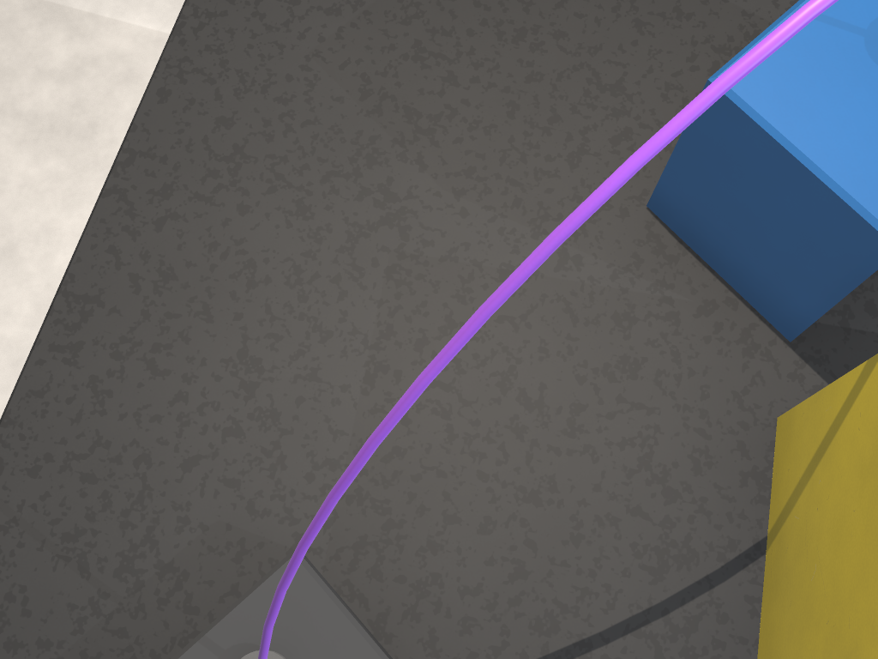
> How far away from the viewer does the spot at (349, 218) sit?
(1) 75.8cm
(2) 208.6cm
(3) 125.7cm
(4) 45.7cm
4
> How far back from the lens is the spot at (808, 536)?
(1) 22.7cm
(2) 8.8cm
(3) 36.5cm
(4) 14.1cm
3
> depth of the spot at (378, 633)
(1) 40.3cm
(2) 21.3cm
1
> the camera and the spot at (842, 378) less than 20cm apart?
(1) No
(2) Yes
1
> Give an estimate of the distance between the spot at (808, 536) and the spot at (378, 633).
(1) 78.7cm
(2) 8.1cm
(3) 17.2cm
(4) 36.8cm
3
